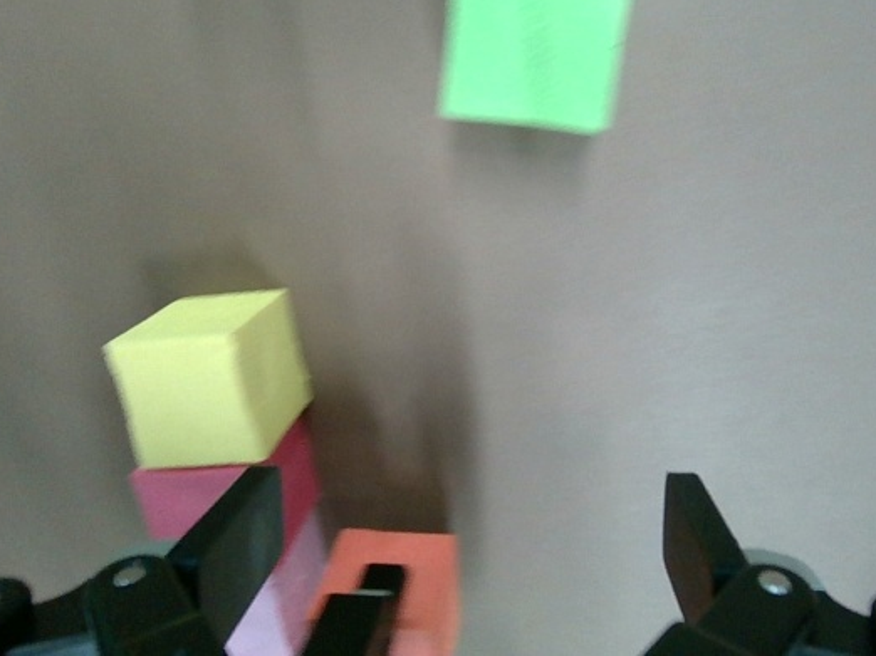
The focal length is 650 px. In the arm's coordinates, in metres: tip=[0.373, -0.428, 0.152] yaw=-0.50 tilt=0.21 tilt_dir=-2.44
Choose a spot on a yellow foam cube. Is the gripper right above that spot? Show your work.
Yellow foam cube: at (210, 374)
Spot straight below the gripper: (518, 296)
Gap right in the picture ≈ -0.128 m
Gap up in the picture ≈ -0.015 m
Picture right, in the arm's axes = (cos(yaw), sin(yaw)) = (cos(-0.50), sin(-0.50)) = (0.878, -0.479)
Picture up, in the arm's axes = (-sin(yaw), cos(yaw)) = (0.479, 0.878)
Move = gap right × picture right + gap up × picture up = -0.128 × (0.878, -0.479) + (-0.015) × (0.479, 0.878) = (-0.120, 0.048) m
New position = tip + move = (0.373, -0.428) + (-0.120, 0.048) = (0.253, -0.380) m
Length of the move = √((-0.120)² + 0.048²) = 0.129 m
Lined up (within 0.02 m)? 0.129 ≥ 0.02, so no
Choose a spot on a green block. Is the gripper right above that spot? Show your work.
Green block: at (537, 17)
Spot straight below the gripper: (518, 296)
Gap right in the picture ≈ 0.013 m
Gap up in the picture ≈ 0.124 m
Picture right, in the arm's axes = (cos(yaw), sin(yaw)) = (cos(-0.50), sin(-0.50)) = (0.878, -0.479)
Picture up, in the arm's axes = (-sin(yaw), cos(yaw)) = (0.479, 0.878)
Move = gap right × picture right + gap up × picture up = 0.013 × (0.878, -0.479) + 0.124 × (0.479, 0.878) = (0.071, 0.103) m
New position = tip + move = (0.373, -0.428) + (0.071, 0.103) = (0.444, -0.325) m
Length of the move = √(0.071² + 0.103²) = 0.125 m
Lined up (within 0.02 m)? 0.125 ≥ 0.02, so no
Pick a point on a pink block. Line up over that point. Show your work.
Pink block: at (177, 497)
Spot straight below the gripper: (518, 296)
Gap right in the picture ≈ -0.155 m
Gap up in the picture ≈ -0.078 m
Picture right, in the arm's axes = (cos(yaw), sin(yaw)) = (cos(-0.50), sin(-0.50)) = (0.878, -0.479)
Picture up, in the arm's axes = (-sin(yaw), cos(yaw)) = (0.479, 0.878)
Move = gap right × picture right + gap up × picture up = -0.155 × (0.878, -0.479) + (-0.078) × (0.479, 0.878) = (-0.173, 0.006) m
New position = tip + move = (0.373, -0.428) + (-0.173, 0.006) = (0.200, -0.422) m
Length of the move = √((-0.173)² + 0.006²) = 0.173 m
Lined up before the move (within 0.02 m)? 0.173 ≥ 0.02, so no
